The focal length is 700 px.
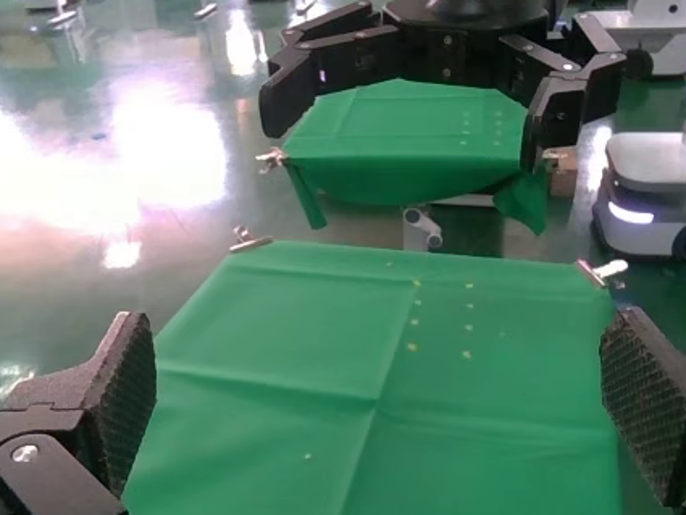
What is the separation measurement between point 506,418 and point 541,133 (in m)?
0.614

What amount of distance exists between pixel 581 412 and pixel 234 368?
0.433 meters

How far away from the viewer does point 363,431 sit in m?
0.809

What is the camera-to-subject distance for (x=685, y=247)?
242.4 cm

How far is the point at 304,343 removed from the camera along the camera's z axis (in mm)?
956

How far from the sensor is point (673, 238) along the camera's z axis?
7.933 ft

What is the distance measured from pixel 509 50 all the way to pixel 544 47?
2.3 centimetres

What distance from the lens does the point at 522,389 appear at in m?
0.875

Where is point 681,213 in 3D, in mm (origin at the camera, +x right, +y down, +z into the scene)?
(1132, -143, 2368)

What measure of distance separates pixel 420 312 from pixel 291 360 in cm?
21.8

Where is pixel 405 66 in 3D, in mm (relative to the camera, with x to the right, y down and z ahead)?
(31, -95, 360)

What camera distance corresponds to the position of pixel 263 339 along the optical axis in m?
0.958

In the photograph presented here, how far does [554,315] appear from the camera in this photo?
1.025 metres

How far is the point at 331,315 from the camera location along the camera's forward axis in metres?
1.016

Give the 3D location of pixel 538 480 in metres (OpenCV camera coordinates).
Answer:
(0.210, 0.240, 0.746)

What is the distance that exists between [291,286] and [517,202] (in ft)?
2.503

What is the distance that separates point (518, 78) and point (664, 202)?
7.448ft

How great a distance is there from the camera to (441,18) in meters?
0.342
